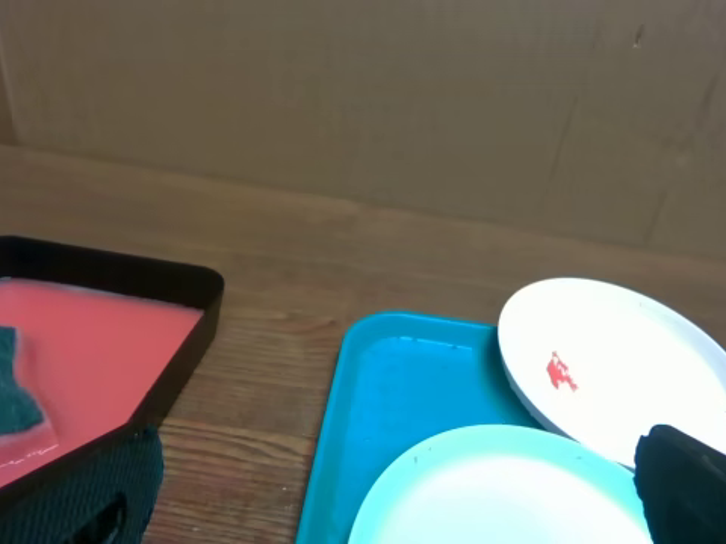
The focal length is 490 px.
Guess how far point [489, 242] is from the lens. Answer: 561mm
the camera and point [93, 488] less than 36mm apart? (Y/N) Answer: N
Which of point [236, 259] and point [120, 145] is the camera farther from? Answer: Point [120, 145]
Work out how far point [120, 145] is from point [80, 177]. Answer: 72mm
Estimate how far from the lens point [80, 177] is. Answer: 585mm
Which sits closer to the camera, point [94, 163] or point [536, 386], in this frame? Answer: Point [536, 386]
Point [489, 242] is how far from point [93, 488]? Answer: 523mm
